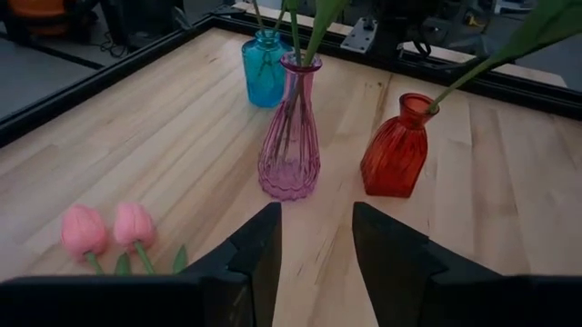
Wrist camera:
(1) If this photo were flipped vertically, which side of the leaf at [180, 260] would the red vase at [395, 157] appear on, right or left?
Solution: right
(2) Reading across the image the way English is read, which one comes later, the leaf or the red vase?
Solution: the red vase
